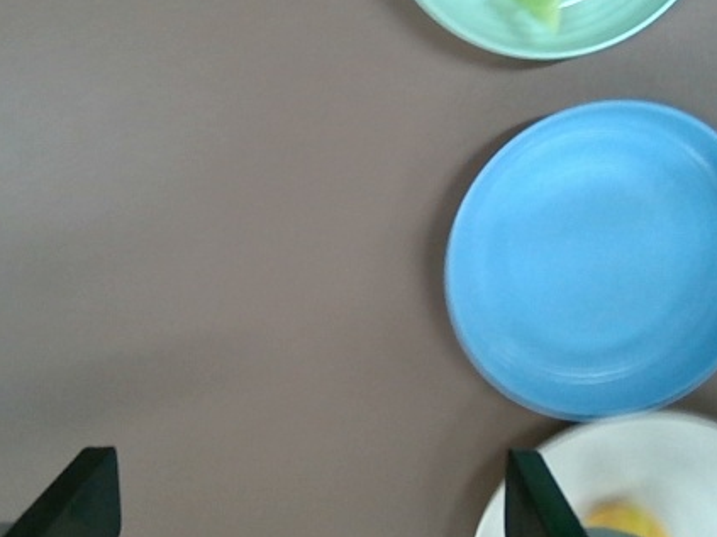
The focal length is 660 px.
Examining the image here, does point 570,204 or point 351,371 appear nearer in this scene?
point 570,204

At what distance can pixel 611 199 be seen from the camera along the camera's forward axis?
0.402 m

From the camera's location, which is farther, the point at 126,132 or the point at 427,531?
the point at 427,531

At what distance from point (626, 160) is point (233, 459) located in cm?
31.9

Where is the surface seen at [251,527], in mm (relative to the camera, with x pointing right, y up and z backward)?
(-74, -179, -462)

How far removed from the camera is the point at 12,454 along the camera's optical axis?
0.442m

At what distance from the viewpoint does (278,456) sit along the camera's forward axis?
45.0 centimetres

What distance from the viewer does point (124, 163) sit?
397mm

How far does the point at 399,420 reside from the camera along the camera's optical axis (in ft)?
1.466

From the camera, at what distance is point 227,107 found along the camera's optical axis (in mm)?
392

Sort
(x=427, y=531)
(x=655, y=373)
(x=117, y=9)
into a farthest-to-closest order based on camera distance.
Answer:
(x=427, y=531), (x=655, y=373), (x=117, y=9)

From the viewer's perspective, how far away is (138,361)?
0.429 metres

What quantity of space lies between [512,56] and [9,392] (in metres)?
0.381

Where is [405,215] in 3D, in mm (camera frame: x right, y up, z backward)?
(30, 33, -413)

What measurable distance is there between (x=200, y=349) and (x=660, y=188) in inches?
12.05

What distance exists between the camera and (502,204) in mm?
398

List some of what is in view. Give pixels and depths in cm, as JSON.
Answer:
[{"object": "lemon", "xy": [633, 524], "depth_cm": 44.2}]

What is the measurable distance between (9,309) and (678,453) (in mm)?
447
